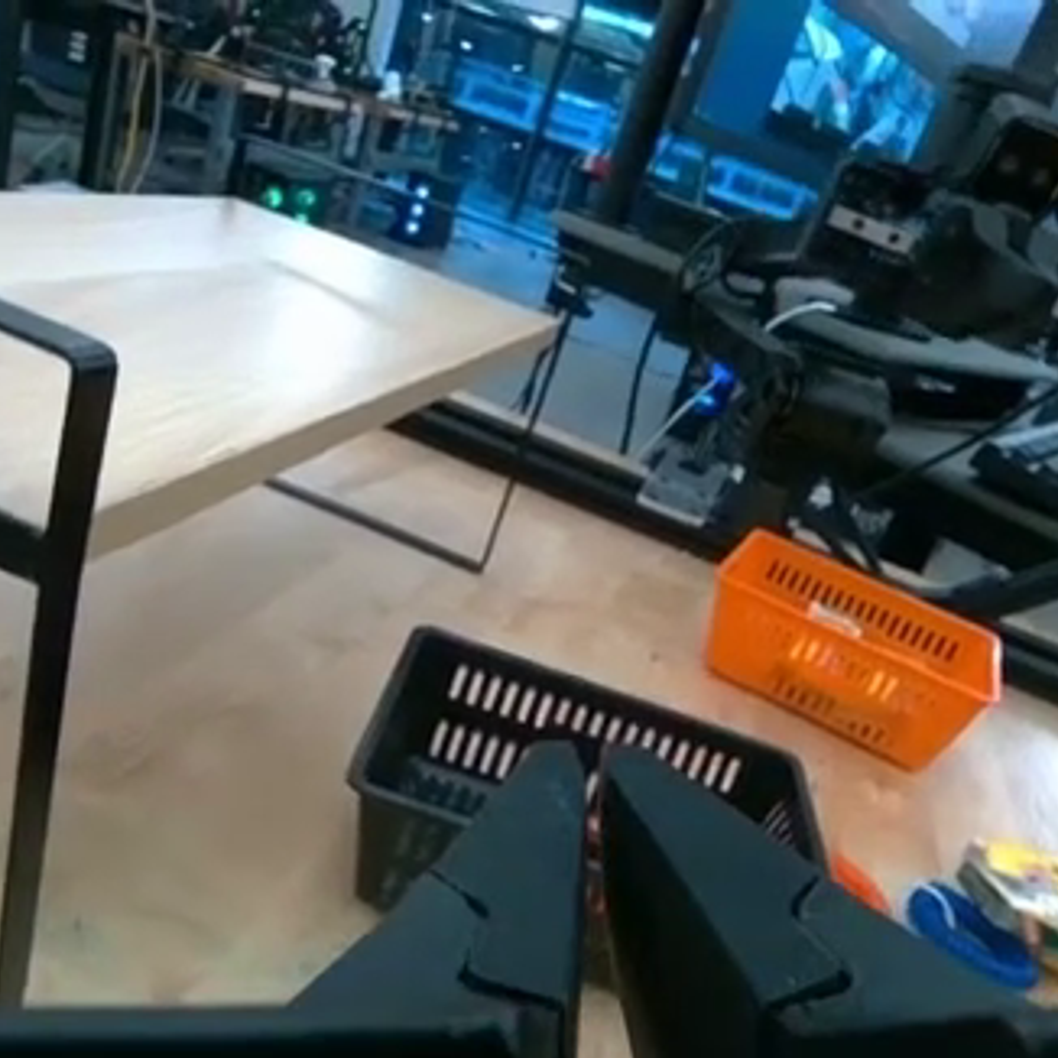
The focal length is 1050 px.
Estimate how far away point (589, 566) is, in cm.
66.1
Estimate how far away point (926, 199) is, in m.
0.55
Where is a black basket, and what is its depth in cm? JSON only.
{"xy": [475, 702], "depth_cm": 40.4}
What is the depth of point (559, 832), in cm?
8.2
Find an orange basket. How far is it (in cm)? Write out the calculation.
Location: (829, 644)
Endpoints: (717, 586), (977, 713)
Apparent span = sqrt((977 - 717)**2 + (713 - 586)**2) = 289 px
True span ~ 14.3 cm
Depth = focal length * true span / apparent span = 1050 * 14.3 / 289 = 52.0 cm
